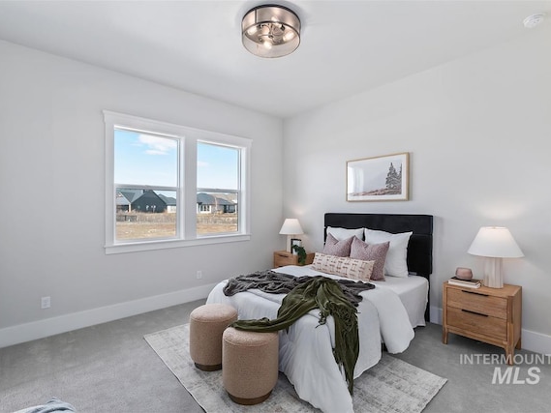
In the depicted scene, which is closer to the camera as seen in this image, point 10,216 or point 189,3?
point 189,3

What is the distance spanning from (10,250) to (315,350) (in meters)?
2.94

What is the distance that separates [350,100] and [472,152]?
1.73 meters

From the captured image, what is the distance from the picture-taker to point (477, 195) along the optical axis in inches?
120

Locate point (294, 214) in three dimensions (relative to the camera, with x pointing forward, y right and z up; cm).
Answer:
(500, 32, -13)

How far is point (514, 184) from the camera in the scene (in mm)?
2835

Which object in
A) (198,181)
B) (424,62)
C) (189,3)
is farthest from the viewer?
(198,181)

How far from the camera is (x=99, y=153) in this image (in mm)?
3282

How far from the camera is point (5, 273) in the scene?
2728mm

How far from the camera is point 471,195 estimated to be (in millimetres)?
3104

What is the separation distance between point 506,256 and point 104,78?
14.4 feet

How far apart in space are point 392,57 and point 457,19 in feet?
2.20

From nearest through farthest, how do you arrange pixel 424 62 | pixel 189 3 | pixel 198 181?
pixel 189 3
pixel 424 62
pixel 198 181

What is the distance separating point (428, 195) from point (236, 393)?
2.84m

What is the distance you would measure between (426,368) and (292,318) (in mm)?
1224

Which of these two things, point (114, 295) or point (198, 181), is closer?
point (114, 295)

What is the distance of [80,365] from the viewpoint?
240 centimetres

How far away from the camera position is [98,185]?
328 cm

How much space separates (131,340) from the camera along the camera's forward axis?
2834mm

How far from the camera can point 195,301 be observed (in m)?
4.02

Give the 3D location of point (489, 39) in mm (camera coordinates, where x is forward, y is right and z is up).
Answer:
(2800, 1991, 1561)

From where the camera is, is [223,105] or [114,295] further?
[223,105]

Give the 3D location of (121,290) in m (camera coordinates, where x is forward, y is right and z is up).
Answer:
(3.44, -1.81, -0.99)
